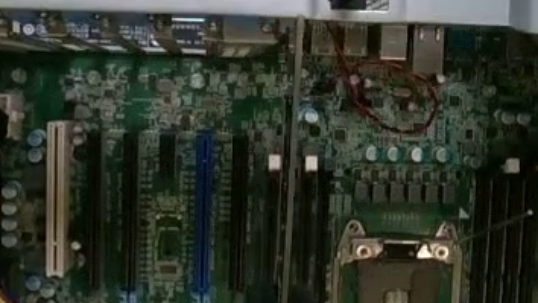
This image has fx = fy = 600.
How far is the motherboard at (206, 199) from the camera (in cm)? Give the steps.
Physical size ≈ 27.6 cm
Endpoints: (1, 213), (474, 182)
Apparent size = √((474 - 1)² + (213 - 182)²) = 474 px
Distance = focal length · physical size / apparent size = 600 · 27.6 / 474 = 34.9 cm
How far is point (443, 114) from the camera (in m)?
0.352
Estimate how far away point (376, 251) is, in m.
0.354
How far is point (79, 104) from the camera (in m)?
0.343
